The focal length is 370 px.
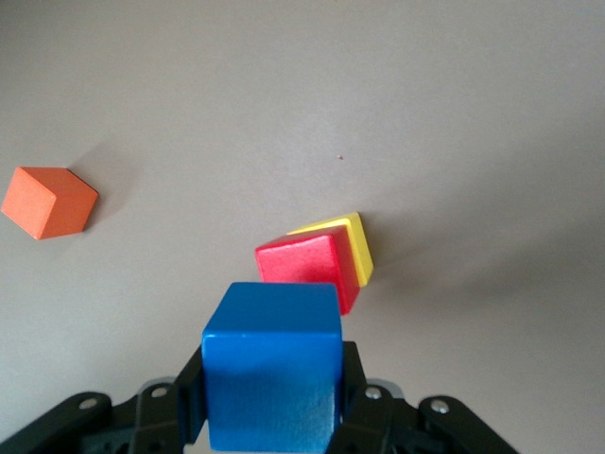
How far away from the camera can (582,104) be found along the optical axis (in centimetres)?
24.9

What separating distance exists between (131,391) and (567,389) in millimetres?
406

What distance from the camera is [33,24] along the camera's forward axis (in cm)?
36.4

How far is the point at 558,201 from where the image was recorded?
0.854ft

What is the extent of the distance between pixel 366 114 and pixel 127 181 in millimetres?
237

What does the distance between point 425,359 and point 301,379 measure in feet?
0.682

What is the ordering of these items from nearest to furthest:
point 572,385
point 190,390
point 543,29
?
point 190,390 → point 543,29 → point 572,385

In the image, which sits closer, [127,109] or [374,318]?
[374,318]

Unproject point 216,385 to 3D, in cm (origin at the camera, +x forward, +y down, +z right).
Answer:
(12.9, 5.6, -3.1)

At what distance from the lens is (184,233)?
347mm

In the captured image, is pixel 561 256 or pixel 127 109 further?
pixel 127 109

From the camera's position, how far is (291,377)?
0.128m

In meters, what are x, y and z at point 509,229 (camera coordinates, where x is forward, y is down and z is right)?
(0.271, 0.001, 0.153)

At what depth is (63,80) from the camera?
363 mm

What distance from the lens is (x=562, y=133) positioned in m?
0.254

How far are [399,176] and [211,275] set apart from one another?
0.633 ft

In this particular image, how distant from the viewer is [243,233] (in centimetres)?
33.1

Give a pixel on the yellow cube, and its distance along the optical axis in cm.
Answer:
(354,242), 25.5 cm
